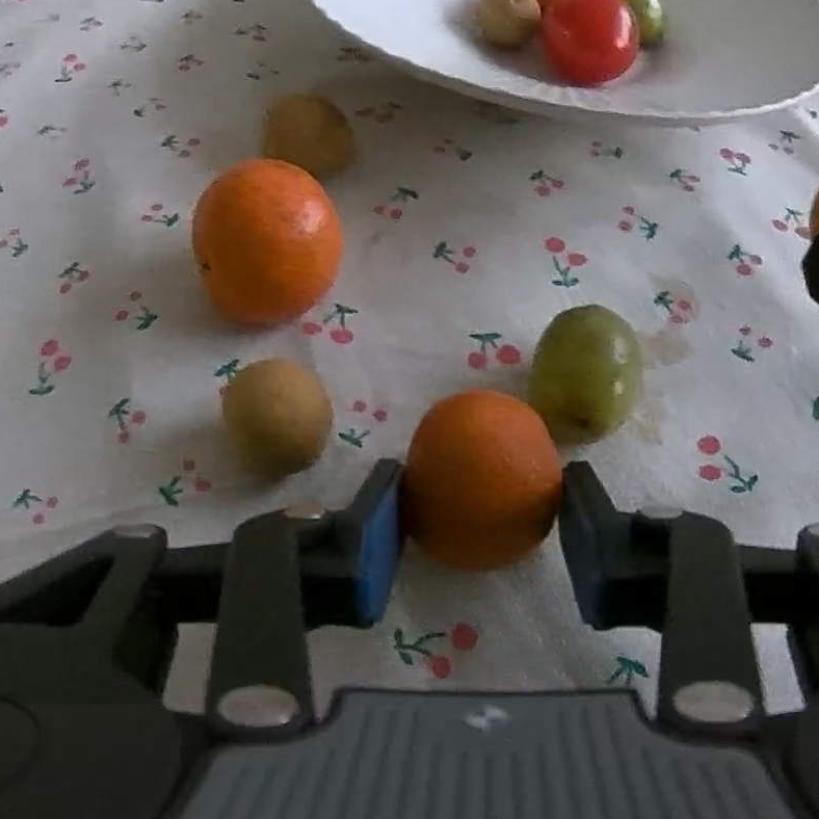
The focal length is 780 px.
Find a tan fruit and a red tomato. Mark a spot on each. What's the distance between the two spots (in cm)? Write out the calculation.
Tan fruit: at (278, 412), depth ≈ 16.3 cm
Red tomato: at (589, 31), depth ≈ 27.2 cm
Difference in the image plane ≈ 14.8 cm
Depth difference = 27.2 - 16.3 = 10.9 cm
Distance = sqrt(difference in the image plane^2 + depth difference^2) = sqrt(14.8^2 + 10.9^2) = 18.4 cm
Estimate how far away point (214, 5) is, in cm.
31.8
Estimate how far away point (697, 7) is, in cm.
31.9
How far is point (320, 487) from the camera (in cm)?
17.2
